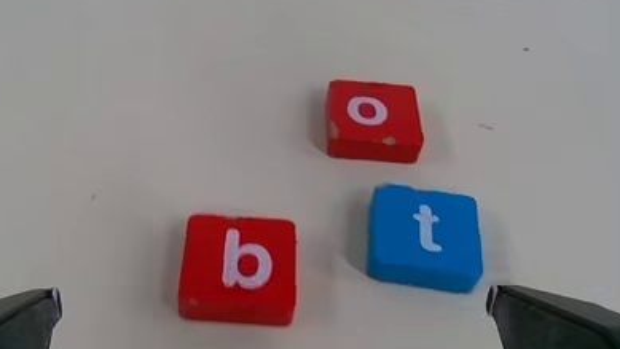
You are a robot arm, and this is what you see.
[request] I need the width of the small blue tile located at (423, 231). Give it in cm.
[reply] ~3 centimeters
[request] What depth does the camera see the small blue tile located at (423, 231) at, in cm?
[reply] ~19 centimeters
